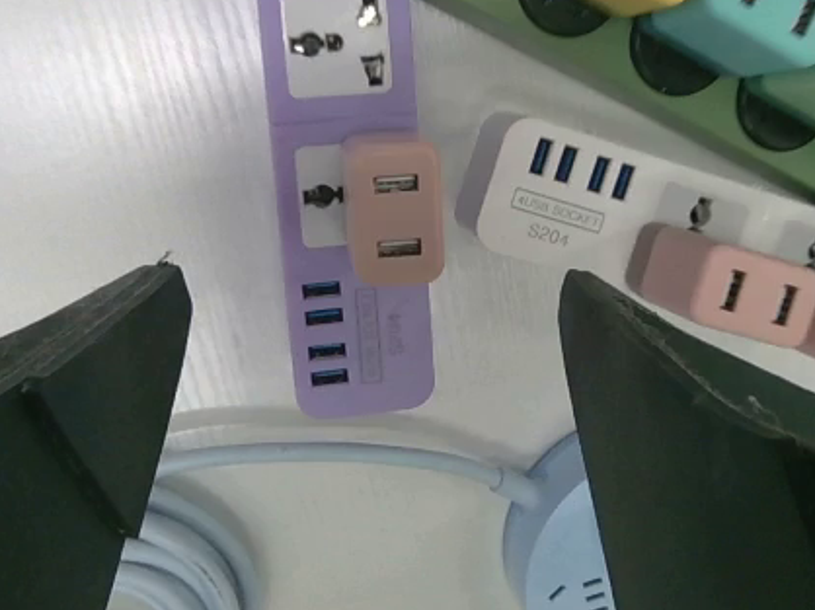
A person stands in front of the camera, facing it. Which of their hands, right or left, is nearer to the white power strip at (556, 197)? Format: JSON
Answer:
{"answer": "left"}
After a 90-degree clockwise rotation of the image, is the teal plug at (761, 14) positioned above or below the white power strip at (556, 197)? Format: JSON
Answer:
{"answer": "below"}
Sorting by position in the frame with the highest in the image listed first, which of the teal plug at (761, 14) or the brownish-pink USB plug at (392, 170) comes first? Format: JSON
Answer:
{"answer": "the teal plug"}
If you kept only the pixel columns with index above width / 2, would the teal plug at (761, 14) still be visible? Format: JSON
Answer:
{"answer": "yes"}
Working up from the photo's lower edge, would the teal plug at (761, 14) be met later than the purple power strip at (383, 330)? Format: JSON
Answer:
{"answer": "yes"}
